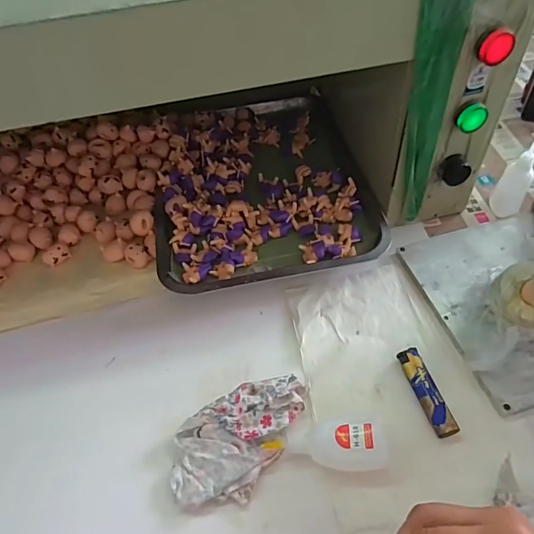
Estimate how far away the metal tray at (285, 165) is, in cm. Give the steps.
Edges: (156, 268), (388, 225)
Actual size ≈ 30.9 cm
Size in the image = √((388 - 156)² + (268 - 225)²) = 236 px
Focal length ≈ 430 px
Distance from the camera = focal length · actual size / size in the image = 430 · 30.9 / 236 = 56.3 cm
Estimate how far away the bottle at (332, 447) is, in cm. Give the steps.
Edges: (260, 445), (388, 446)
Actual size ≈ 10.6 cm
Size in the image = √((388 - 260)² + (446 - 445)²) = 128 px
Distance from the camera = focal length · actual size / size in the image = 430 · 10.6 / 128 = 35.6 cm
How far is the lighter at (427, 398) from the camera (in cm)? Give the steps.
Edges: (404, 349), (450, 435)
Actual size ≈ 8.8 cm
Size in the image = √((450 - 404)² + (435 - 349)²) = 98 px
Distance from the camera = focal length · actual size / size in the image = 430 · 8.8 / 98 = 38.6 cm
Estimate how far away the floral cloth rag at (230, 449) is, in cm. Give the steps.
Edges: (274, 377), (183, 507)
Actual size ≈ 14.0 cm
Size in the image = √((274 - 183)² + (507 - 377)²) = 159 px
Distance from the camera = focal length · actual size / size in the image = 430 · 14.0 / 159 = 37.9 cm
